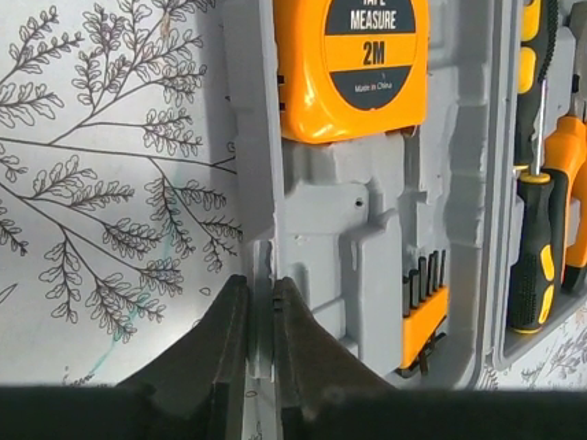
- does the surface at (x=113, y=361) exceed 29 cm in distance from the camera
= no
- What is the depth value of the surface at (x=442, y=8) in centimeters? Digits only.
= 20.3
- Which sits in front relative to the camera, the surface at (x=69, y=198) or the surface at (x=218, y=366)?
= surface at (x=218, y=366)
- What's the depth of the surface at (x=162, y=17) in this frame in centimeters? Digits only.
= 13.9
